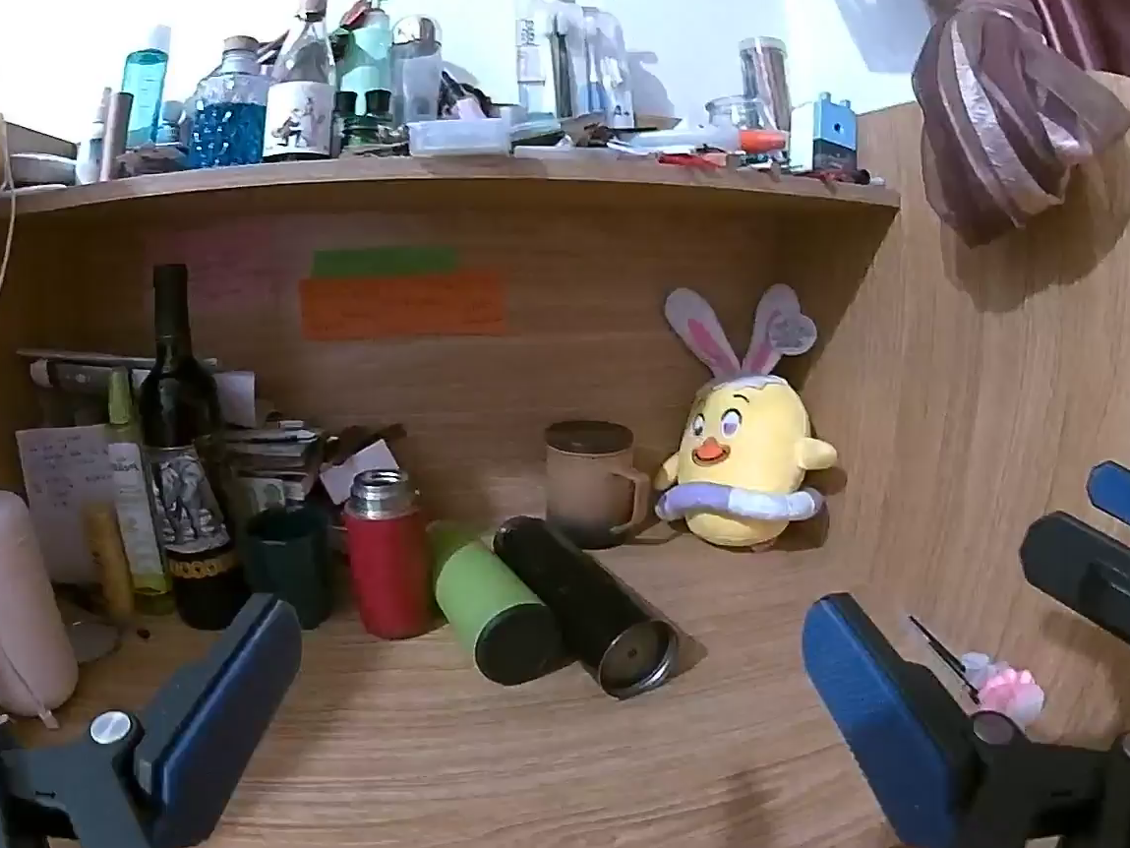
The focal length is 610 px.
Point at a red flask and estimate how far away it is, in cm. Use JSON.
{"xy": [386, 535], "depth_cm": 42.4}
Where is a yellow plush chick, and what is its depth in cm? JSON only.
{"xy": [746, 433], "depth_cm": 56.5}
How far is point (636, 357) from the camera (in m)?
0.66
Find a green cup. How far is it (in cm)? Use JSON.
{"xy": [505, 628], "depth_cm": 38.6}
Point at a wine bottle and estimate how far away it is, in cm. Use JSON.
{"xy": [178, 401], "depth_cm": 39.1}
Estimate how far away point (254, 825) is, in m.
0.25
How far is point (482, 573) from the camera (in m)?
0.44
